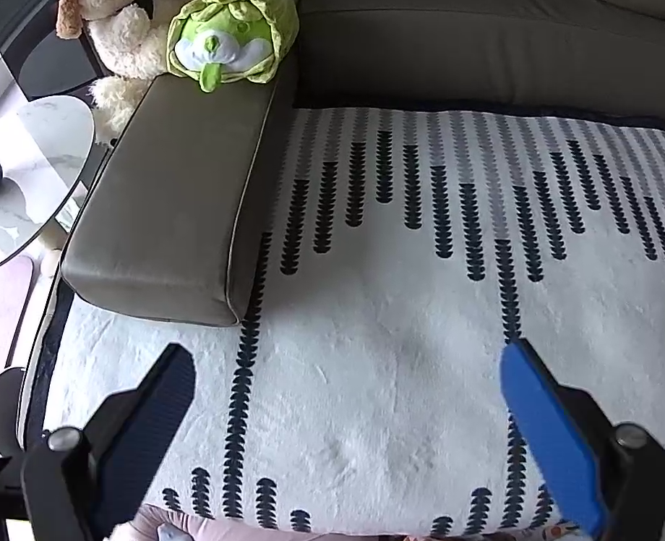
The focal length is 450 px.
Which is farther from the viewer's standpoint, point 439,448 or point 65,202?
point 65,202

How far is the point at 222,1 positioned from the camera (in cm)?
60.1

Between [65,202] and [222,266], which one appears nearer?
[222,266]

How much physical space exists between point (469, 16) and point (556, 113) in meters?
0.30

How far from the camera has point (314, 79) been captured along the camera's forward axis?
0.86 metres

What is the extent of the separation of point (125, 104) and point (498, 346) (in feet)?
2.72

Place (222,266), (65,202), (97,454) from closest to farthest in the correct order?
(97,454) < (222,266) < (65,202)

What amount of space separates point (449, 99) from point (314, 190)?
14.83 inches

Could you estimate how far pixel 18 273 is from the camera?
1254mm

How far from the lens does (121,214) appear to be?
23.63 inches

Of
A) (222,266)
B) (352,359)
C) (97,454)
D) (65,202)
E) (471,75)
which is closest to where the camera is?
(97,454)

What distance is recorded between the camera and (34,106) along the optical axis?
84.4 cm

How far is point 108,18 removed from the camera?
67.9 centimetres

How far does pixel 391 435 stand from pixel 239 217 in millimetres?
354

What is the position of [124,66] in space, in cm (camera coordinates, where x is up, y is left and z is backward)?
(41.1, 43.6, -77.5)

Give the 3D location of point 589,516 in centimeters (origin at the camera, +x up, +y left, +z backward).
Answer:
(-4.9, -4.8, -6.5)

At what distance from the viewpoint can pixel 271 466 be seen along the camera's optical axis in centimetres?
55.5

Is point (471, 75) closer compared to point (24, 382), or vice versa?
point (24, 382)

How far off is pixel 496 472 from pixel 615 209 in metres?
0.51

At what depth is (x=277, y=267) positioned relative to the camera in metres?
0.69

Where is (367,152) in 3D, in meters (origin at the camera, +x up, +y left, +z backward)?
(0.214, -0.064, -0.792)

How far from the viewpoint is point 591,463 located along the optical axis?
0.230 ft

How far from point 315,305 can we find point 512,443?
0.35 m
